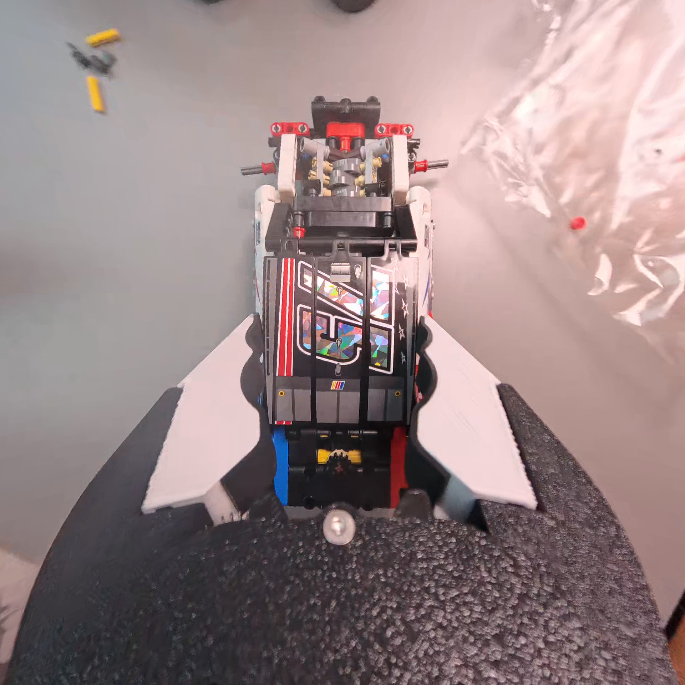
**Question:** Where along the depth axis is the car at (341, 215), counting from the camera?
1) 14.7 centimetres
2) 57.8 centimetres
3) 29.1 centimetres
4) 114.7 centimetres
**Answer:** 1

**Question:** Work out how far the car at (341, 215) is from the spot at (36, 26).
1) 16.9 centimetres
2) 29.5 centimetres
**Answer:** 2

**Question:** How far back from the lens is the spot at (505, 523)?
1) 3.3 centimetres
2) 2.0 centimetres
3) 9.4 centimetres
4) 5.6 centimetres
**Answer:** 4

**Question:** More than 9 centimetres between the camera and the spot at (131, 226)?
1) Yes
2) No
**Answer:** 1

